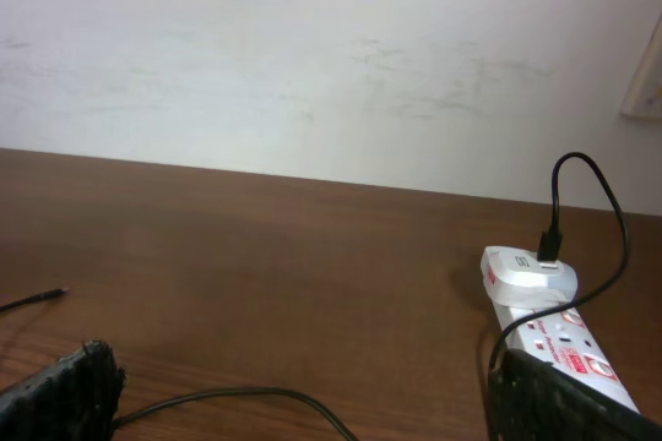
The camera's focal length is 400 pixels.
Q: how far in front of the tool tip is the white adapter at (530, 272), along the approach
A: ~0.216 m
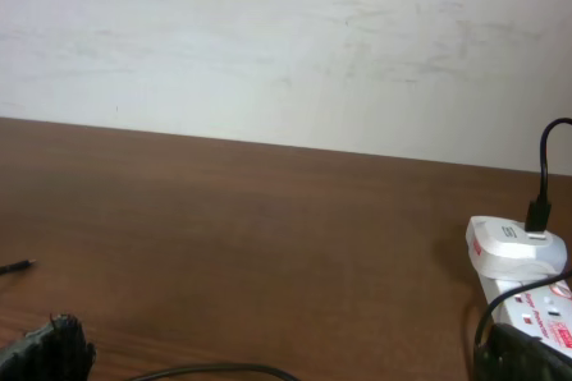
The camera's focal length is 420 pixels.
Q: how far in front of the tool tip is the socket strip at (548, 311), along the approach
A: ~0.174 m
